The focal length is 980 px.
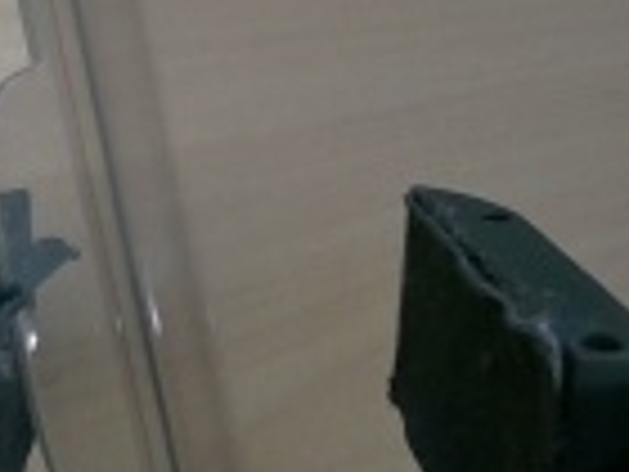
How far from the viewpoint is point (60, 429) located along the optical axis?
9.0cm

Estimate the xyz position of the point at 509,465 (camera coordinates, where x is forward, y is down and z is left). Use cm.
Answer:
(8.0, 1.8, -1.5)

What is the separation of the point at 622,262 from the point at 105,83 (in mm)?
112

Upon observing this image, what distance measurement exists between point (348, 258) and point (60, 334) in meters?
0.053

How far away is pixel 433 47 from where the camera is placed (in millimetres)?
169

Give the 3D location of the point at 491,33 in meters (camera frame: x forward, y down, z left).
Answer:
(0.180, -0.036, -0.030)

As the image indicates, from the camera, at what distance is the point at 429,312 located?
9.4cm

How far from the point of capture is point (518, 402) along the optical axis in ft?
0.257

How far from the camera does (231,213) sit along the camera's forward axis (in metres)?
0.122

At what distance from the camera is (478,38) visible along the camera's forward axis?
6.99 inches

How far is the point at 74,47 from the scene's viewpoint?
4.46 inches

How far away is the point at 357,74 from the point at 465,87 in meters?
0.026

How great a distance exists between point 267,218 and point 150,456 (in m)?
0.041

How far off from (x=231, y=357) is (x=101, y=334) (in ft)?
0.072

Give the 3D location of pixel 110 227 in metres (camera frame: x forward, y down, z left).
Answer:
(0.100, -0.001, 0.021)

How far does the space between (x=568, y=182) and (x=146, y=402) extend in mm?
109

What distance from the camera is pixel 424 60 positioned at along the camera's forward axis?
0.167 m

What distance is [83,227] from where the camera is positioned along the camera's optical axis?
9.7 cm
